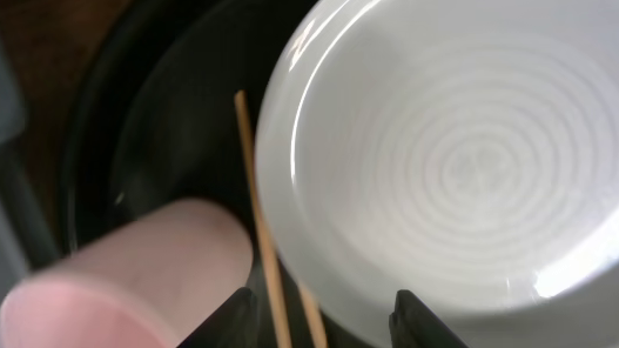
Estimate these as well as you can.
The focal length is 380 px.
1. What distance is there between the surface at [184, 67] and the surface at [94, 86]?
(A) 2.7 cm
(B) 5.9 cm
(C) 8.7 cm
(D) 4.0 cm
(D) 4.0 cm
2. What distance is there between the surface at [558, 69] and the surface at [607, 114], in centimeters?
2.6 cm.
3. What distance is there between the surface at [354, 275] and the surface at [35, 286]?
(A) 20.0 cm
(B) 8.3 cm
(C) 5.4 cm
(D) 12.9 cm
(D) 12.9 cm
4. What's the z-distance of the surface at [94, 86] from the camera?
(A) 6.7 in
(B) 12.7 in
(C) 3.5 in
(A) 6.7 in
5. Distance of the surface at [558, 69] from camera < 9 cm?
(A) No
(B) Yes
(A) No
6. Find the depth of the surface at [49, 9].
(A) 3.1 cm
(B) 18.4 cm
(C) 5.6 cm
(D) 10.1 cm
(B) 18.4 cm
